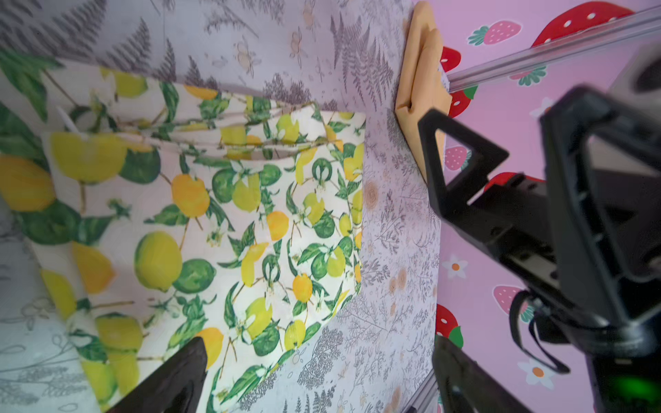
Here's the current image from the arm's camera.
### Determine the lateral and vertical displacement of the end effector required to align it with the lemon-print skirt in the gripper frame. No need to be exact.
Move the gripper 7 cm left and 4 cm up.

### how far do the fingers have to go forward to get to the lemon-print skirt
No need to be exact.
The lemon-print skirt: 5 cm.

